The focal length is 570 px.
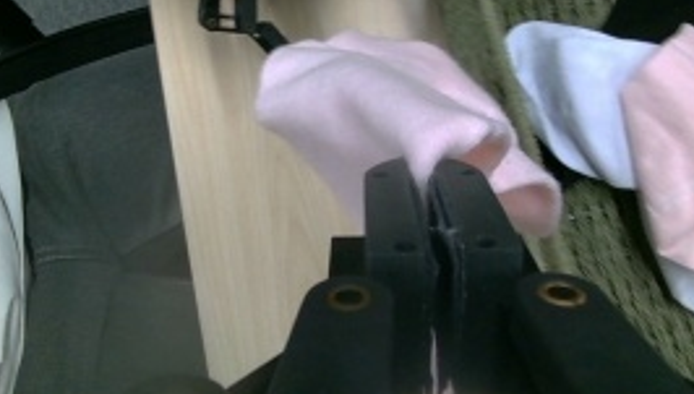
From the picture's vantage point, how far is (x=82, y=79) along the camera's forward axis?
493 millimetres

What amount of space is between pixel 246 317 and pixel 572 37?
250 millimetres

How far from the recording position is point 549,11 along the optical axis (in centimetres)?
34.6

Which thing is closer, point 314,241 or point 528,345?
point 528,345

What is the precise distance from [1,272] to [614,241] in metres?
0.414

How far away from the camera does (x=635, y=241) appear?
1.040ft

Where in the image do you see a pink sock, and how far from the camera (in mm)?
(392, 113), 122 mm

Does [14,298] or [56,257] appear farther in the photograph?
[56,257]

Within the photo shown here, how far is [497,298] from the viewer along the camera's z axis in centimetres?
7.8

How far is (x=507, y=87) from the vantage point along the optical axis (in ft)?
0.754

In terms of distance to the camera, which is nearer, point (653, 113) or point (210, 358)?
point (653, 113)

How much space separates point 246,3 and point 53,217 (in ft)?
0.842

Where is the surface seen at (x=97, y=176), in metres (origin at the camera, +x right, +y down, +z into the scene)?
(-0.205, -0.018, 0.475)

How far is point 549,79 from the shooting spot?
0.310 metres

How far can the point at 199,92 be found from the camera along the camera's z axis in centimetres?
38.4

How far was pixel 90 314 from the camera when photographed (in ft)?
1.482

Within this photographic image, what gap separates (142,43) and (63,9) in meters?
0.789

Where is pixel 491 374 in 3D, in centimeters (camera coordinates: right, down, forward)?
(2.1, 2.6, 8.2)
